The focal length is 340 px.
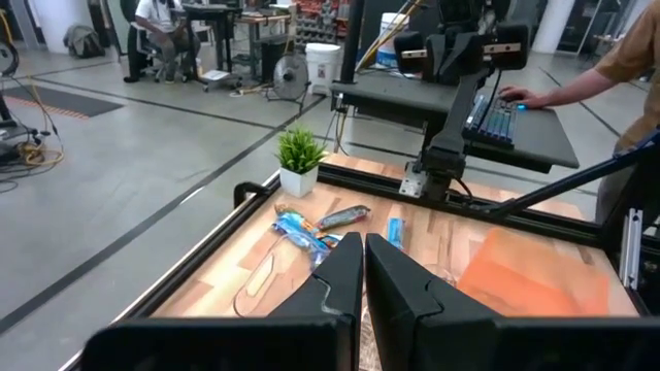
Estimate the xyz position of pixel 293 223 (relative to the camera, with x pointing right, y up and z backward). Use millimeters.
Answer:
(-71, -62, -604)

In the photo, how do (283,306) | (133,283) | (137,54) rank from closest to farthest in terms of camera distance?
(283,306) → (133,283) → (137,54)

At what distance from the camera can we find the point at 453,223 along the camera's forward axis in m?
0.62

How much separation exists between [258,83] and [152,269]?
107.77 inches

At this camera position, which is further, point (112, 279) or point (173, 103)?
point (173, 103)

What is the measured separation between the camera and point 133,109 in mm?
3041

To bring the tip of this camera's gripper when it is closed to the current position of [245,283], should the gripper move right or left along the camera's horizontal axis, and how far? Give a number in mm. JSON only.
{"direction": "left", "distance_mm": 140}

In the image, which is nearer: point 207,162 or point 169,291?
point 169,291

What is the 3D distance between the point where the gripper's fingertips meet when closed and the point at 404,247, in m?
0.48

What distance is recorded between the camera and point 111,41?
4.37 metres

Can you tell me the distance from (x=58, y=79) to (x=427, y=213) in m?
4.53

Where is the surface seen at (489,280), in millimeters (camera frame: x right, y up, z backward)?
(240, -141, -510)

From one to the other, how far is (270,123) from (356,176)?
7.503ft

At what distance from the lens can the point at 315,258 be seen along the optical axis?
0.54 meters

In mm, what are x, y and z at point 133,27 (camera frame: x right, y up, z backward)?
(-2207, 1789, -3656)

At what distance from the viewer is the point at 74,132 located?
2.65 meters

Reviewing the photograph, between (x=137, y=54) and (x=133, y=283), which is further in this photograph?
(x=137, y=54)

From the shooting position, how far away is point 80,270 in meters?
1.54

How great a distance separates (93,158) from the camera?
234.0 centimetres

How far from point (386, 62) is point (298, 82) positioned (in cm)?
223.3

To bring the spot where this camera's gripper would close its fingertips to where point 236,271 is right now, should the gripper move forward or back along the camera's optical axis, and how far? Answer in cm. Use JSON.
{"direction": "forward", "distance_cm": 40.7}

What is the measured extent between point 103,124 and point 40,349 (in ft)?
6.87

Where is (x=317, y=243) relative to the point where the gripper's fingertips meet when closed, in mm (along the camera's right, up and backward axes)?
(-37, -74, -456)

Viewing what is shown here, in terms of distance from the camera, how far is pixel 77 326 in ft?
4.32

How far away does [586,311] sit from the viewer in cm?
47.1

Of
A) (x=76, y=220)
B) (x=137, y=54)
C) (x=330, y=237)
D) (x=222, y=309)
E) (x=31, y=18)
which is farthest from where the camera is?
(x=31, y=18)

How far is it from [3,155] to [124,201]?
3.656 feet
